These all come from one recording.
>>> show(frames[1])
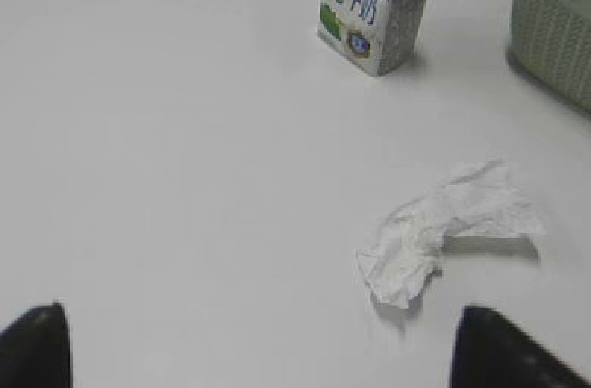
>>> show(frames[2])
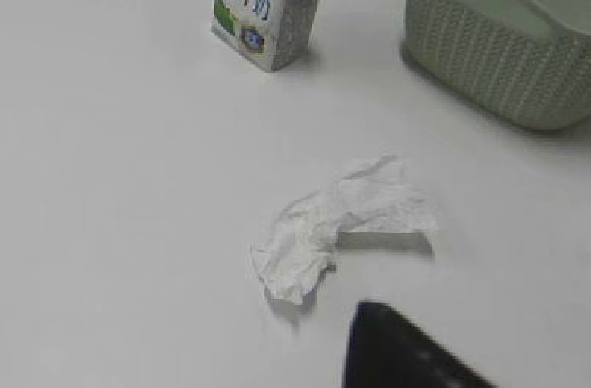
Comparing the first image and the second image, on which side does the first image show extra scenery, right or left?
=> Left.
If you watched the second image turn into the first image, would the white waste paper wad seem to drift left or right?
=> Right.
